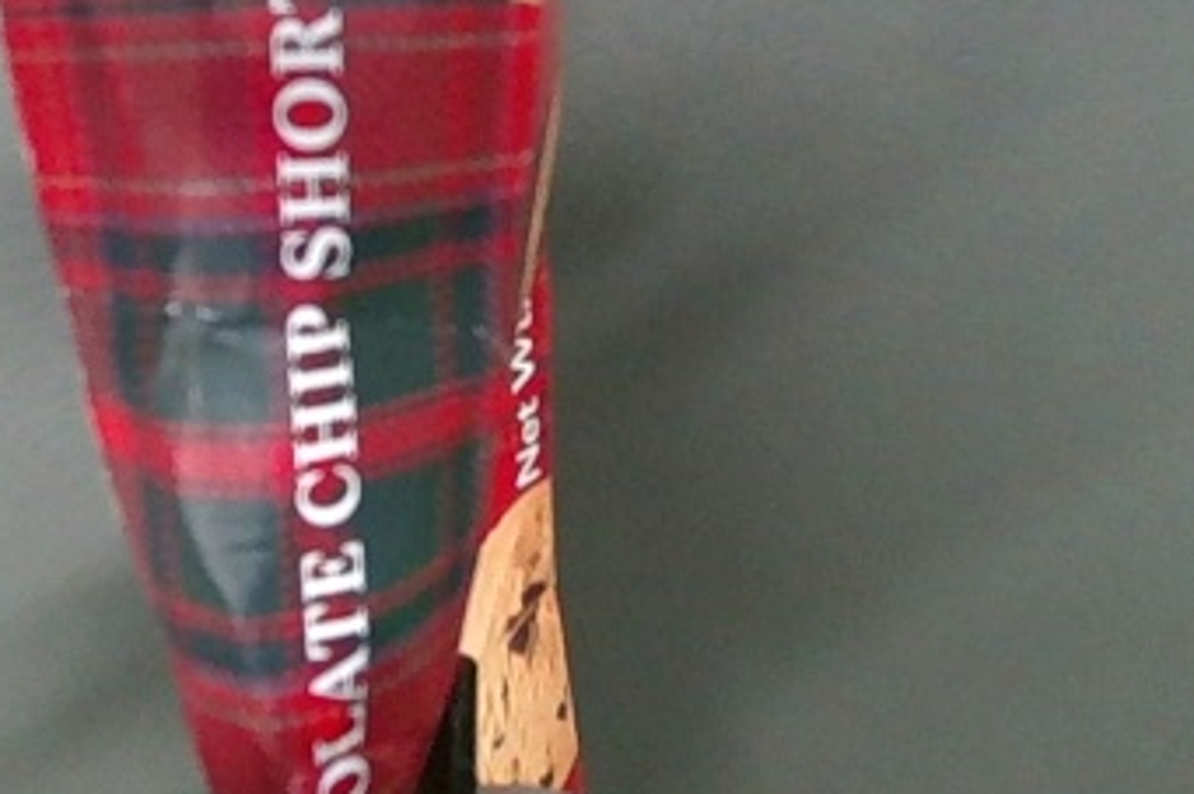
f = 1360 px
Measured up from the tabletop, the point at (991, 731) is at 0.0 cm.
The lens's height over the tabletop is 18.7 cm.
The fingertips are 4.0 cm off the tabletop.
